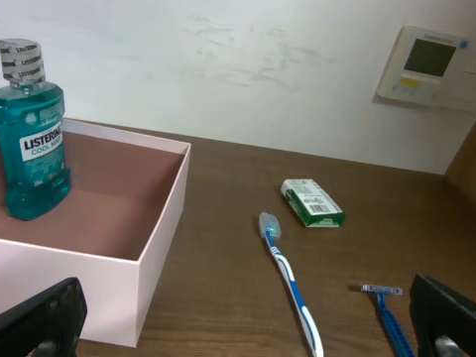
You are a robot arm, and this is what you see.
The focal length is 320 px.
[request] To push the green mouthwash bottle at pixel (25, 104) toward the gripper, which side of it should your hand go on, left or right, as seen from the camera?
[reply] Left.
[request] To slide the green mouthwash bottle at pixel (25, 104) toward the centre of the photo, which side of it should you push on, right or left?
[reply] Left.
